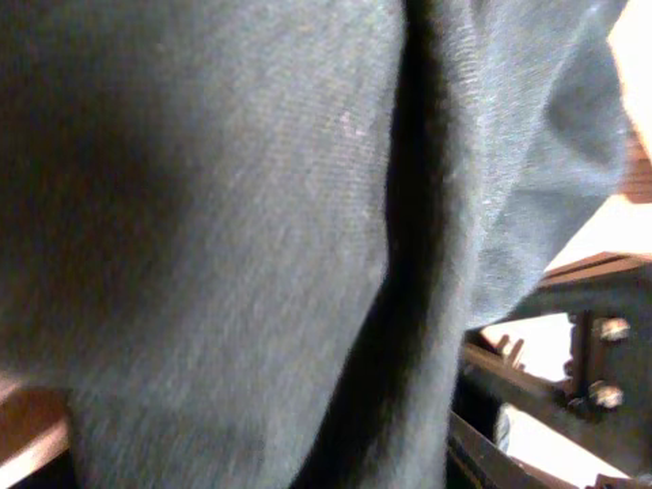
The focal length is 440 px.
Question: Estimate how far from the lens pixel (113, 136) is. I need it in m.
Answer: 0.064 m

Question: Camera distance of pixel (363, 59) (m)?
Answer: 0.081 m

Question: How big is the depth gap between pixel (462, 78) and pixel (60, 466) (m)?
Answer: 0.032 m

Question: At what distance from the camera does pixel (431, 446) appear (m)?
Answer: 0.074 m

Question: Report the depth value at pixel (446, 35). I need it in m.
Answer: 0.087 m

